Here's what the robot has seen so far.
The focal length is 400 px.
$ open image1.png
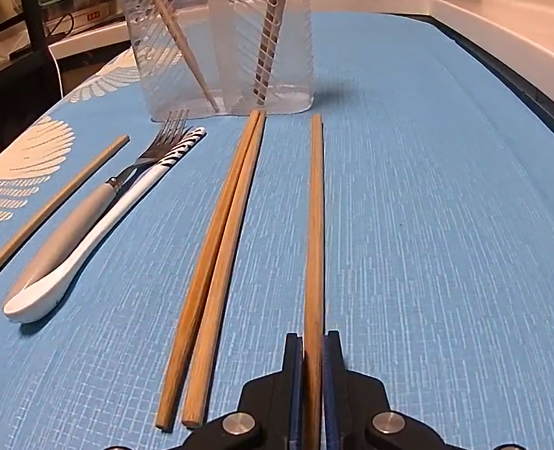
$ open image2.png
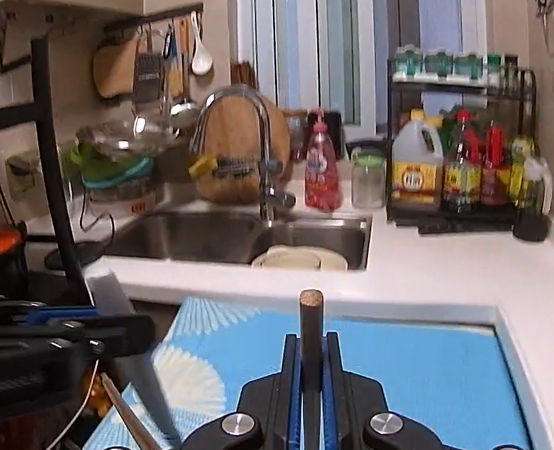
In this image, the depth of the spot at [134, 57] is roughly 121.3 cm.
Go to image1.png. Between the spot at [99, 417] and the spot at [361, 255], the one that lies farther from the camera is the spot at [361, 255].
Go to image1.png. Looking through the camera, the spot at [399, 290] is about 14.6 cm away.
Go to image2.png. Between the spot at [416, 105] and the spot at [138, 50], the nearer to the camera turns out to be the spot at [416, 105].
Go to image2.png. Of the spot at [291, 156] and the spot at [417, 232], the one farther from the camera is the spot at [291, 156].
